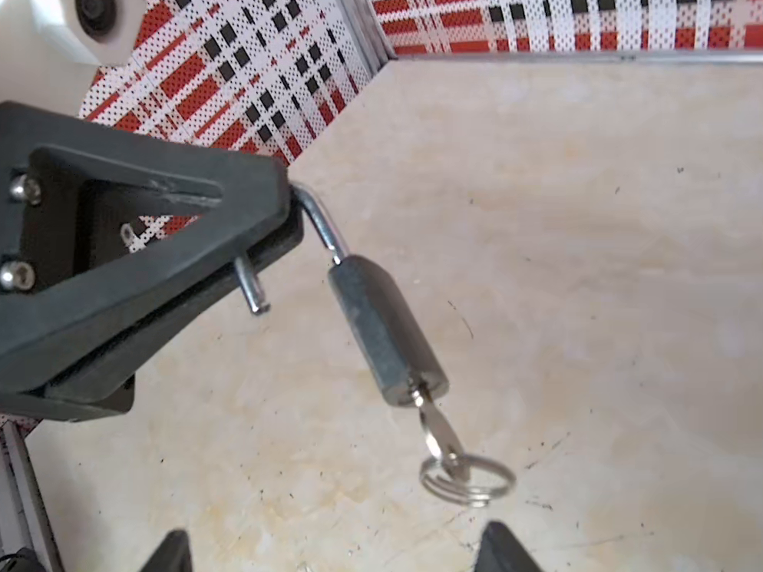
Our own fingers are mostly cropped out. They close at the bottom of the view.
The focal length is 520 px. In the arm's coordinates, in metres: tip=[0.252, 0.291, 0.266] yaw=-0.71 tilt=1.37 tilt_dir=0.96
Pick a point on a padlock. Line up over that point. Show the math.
Padlock: pixel (388, 335)
Where the gripper would land: below the picture
Error right in the picture ≈ 0.021 m
Error up in the picture ≈ 0.030 m
Picture right, in the arm's axes = (cos(yaw), sin(yaw)) = (cos(-0.71), sin(-0.71)) = (0.758, -0.652)
Picture up, in the arm's axes = (-sin(yaw), cos(yaw)) = (0.652, 0.758)
Move = error right * picture right + error up * picture up = 0.021 * (0.758, -0.652) + 0.030 * (0.652, 0.758) = (0.035, 0.009) m
New position = tip + move = (0.252, 0.291) + (0.035, 0.009) = (0.287, 0.300) m
Length of the move = sqrt(0.035^2 + 0.009^2) = 0.036 m
Lined up before moving (within 0.02 m)? 0.036 >= 0.02, so no
